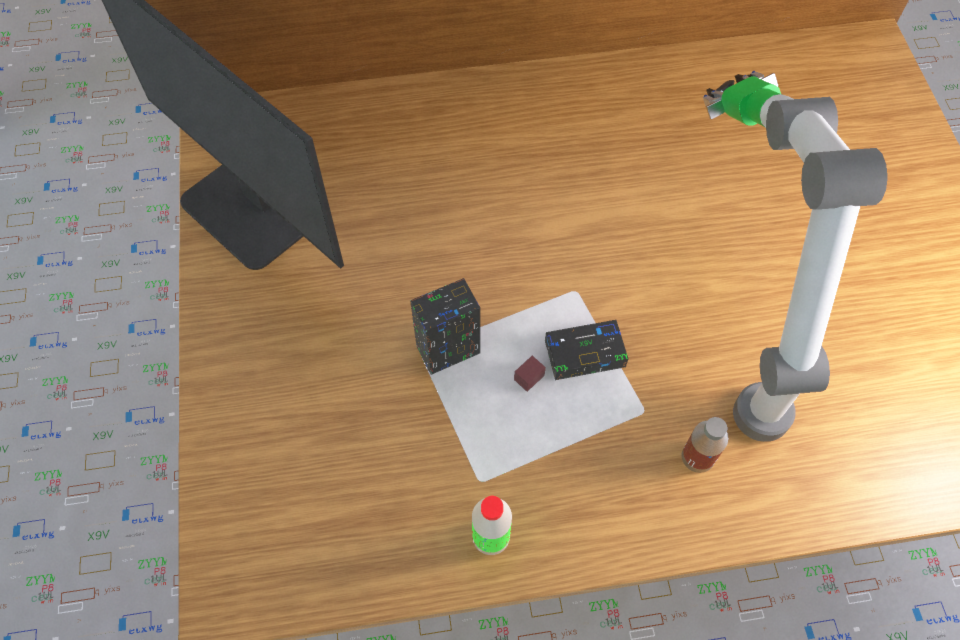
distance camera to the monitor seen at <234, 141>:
1.39 metres
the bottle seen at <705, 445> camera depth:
1.29 metres
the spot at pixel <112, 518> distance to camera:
2.09 metres
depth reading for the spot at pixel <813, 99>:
1.22 metres
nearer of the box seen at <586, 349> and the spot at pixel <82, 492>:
the box seen at <586, 349>
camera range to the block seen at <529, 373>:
1.41 metres
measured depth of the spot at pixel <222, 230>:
1.57 metres
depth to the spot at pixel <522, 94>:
1.72 metres
